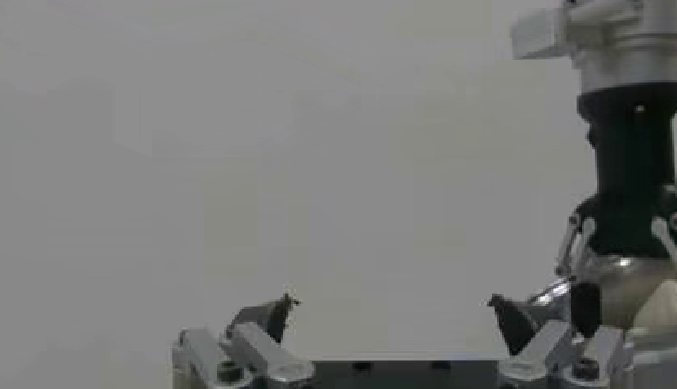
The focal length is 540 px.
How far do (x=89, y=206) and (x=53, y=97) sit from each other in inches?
5.84

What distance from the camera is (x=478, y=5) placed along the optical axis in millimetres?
671

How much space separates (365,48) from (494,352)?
412 millimetres

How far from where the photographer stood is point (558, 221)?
65.9cm

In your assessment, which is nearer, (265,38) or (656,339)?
(656,339)

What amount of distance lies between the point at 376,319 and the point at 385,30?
364 millimetres

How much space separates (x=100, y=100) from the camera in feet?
2.292

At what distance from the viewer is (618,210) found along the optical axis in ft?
1.095

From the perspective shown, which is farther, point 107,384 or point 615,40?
point 107,384

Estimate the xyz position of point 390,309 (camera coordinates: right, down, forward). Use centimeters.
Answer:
(6.5, 14.3, 67.2)

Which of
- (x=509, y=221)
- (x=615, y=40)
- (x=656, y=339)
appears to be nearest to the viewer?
(x=656, y=339)

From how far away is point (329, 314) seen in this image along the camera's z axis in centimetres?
67.7

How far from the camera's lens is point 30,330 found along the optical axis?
0.702 meters

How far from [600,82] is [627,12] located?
44mm

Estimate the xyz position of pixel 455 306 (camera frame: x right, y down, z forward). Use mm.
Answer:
(146, 139, 666)

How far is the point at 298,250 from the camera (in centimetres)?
68.1

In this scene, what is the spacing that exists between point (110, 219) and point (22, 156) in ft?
0.464

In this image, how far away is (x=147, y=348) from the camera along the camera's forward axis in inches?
27.28

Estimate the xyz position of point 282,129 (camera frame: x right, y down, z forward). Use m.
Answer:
(-0.070, -0.082, 0.684)

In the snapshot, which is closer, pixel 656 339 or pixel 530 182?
pixel 656 339

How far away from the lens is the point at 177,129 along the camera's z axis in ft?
2.272

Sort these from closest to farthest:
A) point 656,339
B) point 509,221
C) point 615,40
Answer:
point 656,339
point 615,40
point 509,221

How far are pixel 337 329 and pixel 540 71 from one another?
41.3cm
